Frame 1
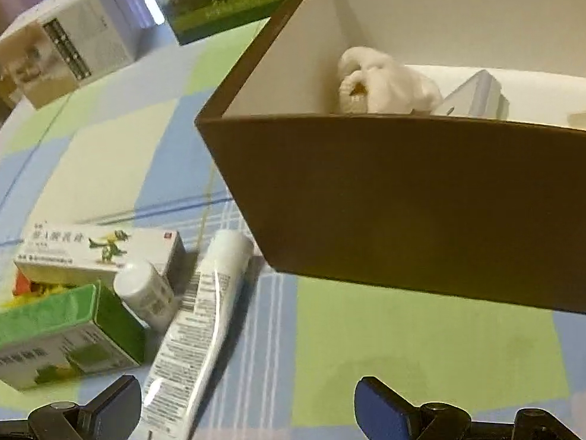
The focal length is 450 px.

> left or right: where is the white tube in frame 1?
Left
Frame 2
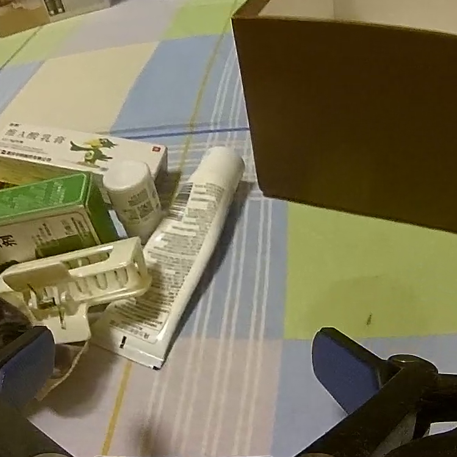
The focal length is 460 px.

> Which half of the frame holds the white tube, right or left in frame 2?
Left
